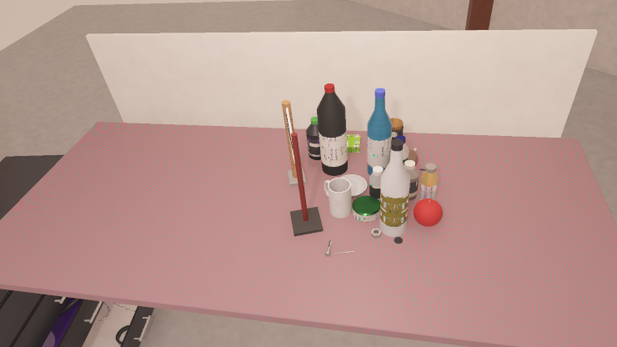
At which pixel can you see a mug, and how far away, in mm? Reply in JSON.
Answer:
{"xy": [339, 199], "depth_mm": 1241}

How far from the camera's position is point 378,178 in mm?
1273

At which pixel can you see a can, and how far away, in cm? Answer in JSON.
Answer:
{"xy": [366, 208], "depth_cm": 125.9}

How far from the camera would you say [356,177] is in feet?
4.544

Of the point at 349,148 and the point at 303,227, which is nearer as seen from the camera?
the point at 303,227

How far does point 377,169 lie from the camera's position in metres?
1.272

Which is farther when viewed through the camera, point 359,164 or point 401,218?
point 359,164

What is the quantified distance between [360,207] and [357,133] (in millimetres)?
426

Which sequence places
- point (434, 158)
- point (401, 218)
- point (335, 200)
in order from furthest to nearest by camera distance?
1. point (434, 158)
2. point (335, 200)
3. point (401, 218)

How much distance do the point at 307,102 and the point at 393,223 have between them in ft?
2.544

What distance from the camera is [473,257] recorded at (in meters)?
1.133

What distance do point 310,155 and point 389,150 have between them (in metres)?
0.295

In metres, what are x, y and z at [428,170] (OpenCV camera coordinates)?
(0.340, -0.008, 1.210)

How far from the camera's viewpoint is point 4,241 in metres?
1.349

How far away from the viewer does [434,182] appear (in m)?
1.227

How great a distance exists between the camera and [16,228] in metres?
1.388

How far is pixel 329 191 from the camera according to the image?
1.243 meters

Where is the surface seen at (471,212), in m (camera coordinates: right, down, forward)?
(0.479, 0.113, 1.257)

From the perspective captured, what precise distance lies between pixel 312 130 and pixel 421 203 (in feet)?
1.478

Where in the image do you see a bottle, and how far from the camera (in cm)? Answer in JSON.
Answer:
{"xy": [375, 182], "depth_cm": 127.8}
